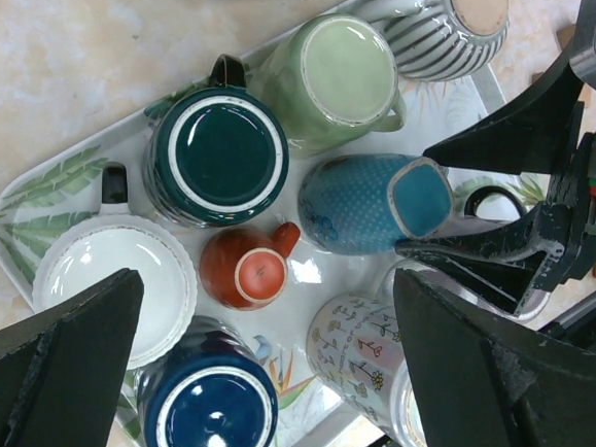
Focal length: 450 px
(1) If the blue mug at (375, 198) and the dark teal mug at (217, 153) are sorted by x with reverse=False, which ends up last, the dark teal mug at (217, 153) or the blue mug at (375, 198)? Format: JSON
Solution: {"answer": "the blue mug"}
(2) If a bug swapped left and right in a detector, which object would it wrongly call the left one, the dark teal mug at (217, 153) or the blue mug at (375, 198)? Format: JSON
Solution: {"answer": "the blue mug"}
